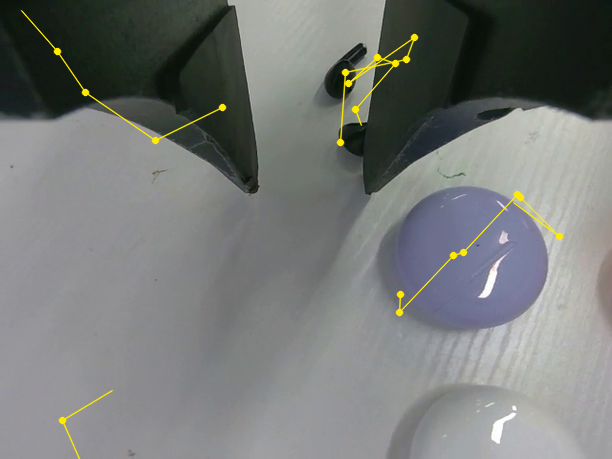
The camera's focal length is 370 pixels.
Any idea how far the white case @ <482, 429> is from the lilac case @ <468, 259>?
Approx. 4.9 cm
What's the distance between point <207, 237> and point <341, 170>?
Approx. 6.2 cm
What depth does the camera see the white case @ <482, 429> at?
Approx. 10.3 cm
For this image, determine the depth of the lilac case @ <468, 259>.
Approx. 12.0 cm
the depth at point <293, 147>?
Approx. 16.1 cm
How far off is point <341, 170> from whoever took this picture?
Approx. 15.6 cm
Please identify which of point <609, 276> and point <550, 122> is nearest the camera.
Point <609, 276>
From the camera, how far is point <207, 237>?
Approx. 15.1 cm
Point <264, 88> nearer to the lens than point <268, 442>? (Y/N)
N
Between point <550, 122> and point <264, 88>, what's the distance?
Approx. 12.5 cm
